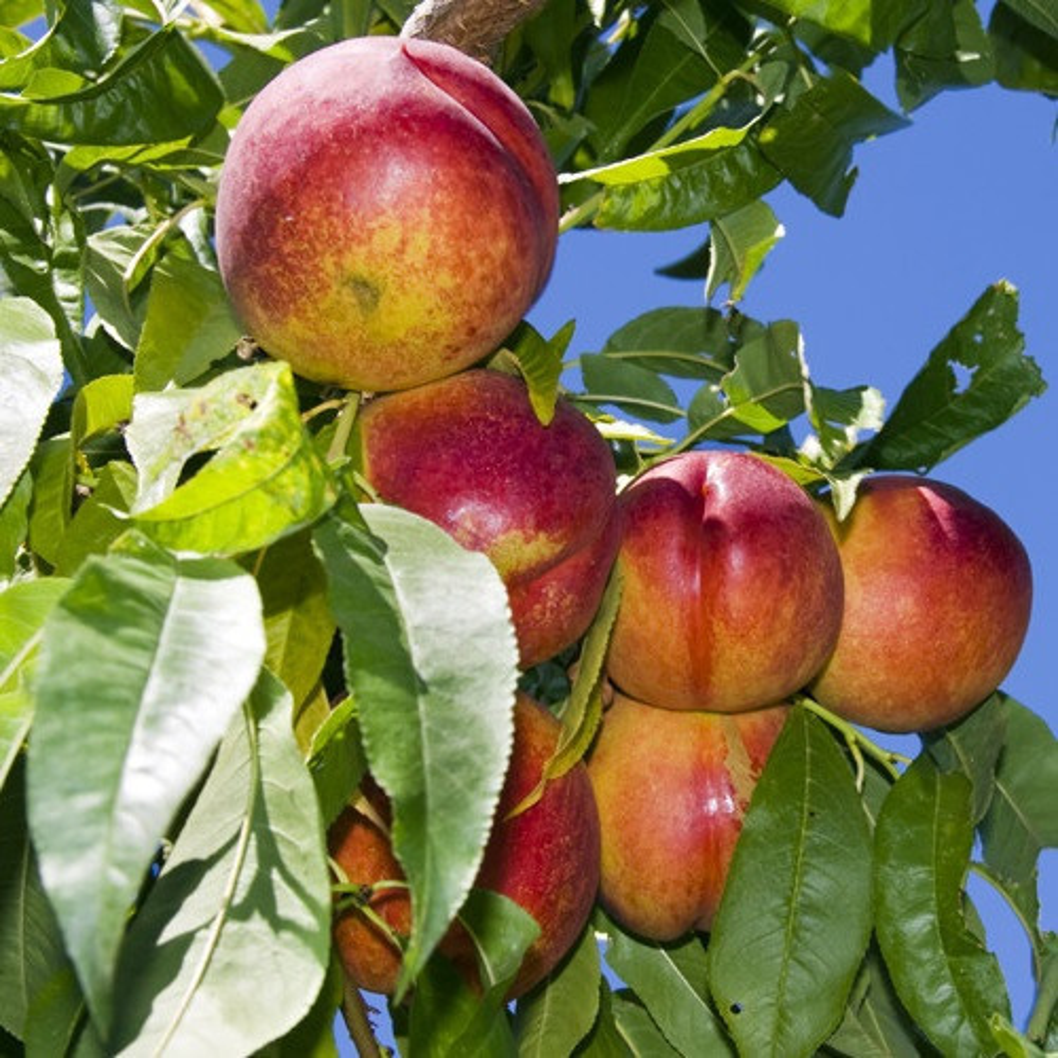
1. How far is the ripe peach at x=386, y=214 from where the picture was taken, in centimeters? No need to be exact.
71
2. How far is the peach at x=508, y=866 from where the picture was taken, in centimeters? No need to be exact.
76
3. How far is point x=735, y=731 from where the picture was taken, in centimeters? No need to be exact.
83
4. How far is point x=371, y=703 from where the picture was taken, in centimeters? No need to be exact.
57
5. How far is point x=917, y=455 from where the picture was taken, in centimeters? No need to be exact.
88
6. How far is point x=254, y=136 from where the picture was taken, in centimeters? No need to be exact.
73
